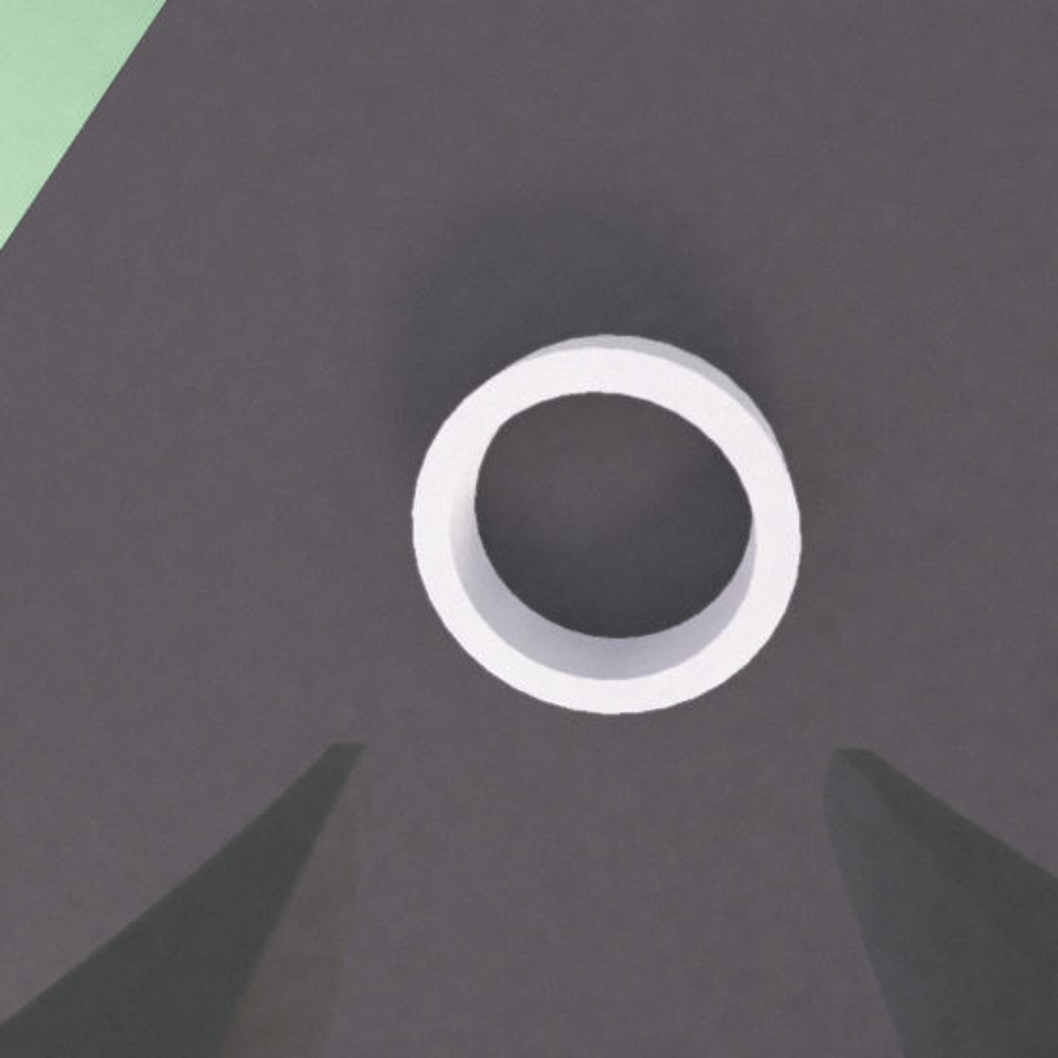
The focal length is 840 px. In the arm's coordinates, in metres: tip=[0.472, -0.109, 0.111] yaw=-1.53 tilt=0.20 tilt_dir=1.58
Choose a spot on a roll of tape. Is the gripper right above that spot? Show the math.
Roll of tape: pixel (562, 650)
Going straight down, the gripper lands at: (651, 520)
Error right in the picture: about -0.021 m
Error up in the picture: about -0.035 m
Picture right, in the arm's axes = (cos(yaw), sin(yaw)) = (cos(-1.53), sin(-1.53)) = (0.041, -0.999)
Picture up, in the arm's axes = (-sin(yaw), cos(yaw)) = (0.999, 0.041)
Move = error right * picture right + error up * picture up = -0.021 * (0.041, -0.999) + (-0.035) * (0.999, 0.041) = (-0.036, 0.020) m
Goal = tip + move = (0.472, -0.109) + (-0.036, 0.020) = (0.436, -0.089) m
Length of the move = sqrt((-0.036)^2 + 0.020^2) = 0.041 m
Lined up (within 0.02 m)? 0.041 >= 0.02, so no
